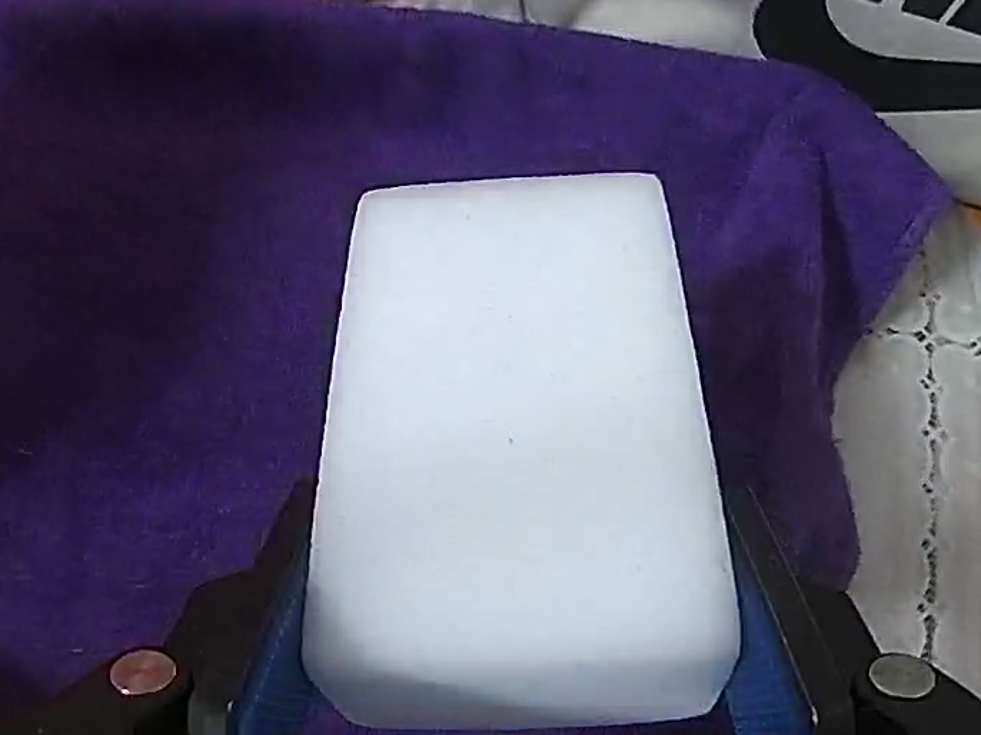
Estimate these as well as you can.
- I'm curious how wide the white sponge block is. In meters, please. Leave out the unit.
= 0.049
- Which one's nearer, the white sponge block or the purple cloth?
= white sponge block
